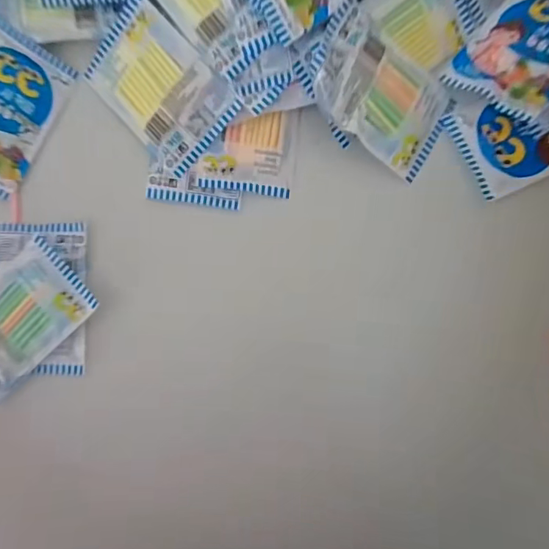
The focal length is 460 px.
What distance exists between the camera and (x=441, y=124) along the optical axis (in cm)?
33.8

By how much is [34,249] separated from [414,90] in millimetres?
268

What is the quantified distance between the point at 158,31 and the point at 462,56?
0.656 ft

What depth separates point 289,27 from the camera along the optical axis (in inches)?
11.81

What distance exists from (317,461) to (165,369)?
0.432ft

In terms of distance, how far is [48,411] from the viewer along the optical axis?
0.384 m

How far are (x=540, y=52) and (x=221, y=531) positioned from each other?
0.382 meters

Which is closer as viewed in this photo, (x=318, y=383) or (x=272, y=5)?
(x=272, y=5)

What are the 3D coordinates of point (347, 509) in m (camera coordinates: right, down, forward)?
(0.051, 0.167, 0.315)

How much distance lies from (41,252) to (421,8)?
28.9 cm

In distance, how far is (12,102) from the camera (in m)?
0.305

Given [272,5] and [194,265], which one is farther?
[194,265]

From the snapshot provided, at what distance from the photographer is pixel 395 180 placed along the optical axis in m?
0.331

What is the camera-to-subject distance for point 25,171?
310 millimetres

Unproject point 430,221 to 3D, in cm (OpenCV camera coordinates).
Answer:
(10.1, -3.2, 32.8)

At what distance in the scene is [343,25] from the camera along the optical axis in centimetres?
30.5

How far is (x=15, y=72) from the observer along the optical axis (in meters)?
0.306

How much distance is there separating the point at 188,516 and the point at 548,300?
0.275 metres

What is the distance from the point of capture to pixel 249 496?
321 mm

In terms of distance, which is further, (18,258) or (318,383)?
(318,383)

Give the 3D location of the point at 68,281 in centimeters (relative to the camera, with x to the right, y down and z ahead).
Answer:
(-13.8, 0.5, 29.2)
